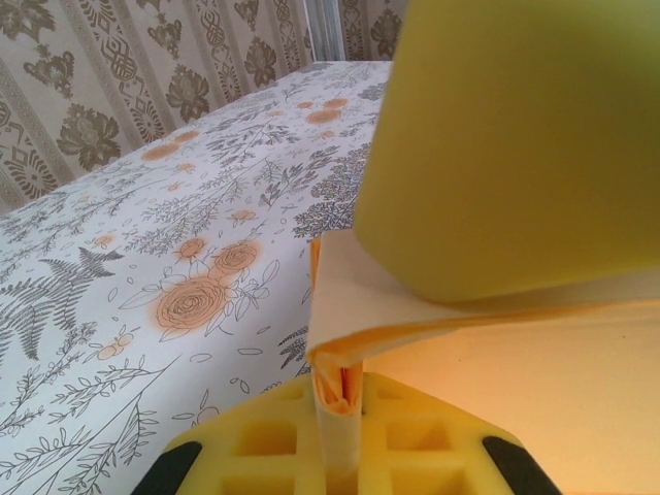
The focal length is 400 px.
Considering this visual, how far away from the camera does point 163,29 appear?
1.577 feet

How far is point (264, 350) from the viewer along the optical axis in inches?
7.59

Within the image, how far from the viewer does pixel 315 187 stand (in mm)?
314

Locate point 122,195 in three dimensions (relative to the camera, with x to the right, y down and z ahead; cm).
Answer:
(-19.1, -4.8, 36.1)

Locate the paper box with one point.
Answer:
(340, 386)

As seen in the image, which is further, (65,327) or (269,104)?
(269,104)

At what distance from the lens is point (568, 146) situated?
0.028 m

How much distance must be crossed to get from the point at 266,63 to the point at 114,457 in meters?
0.593

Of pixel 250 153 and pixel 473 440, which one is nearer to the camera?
pixel 473 440

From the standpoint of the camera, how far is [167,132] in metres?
0.518

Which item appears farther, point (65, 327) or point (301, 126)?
point (301, 126)

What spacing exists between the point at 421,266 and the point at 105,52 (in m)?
0.515

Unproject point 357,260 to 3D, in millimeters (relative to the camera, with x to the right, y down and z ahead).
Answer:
(4, 2, 70)

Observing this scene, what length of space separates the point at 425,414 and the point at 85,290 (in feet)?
0.831

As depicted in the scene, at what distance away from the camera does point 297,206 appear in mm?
295

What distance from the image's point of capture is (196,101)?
541 mm

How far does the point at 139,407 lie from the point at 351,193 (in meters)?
0.192

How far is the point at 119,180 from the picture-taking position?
15.34 inches
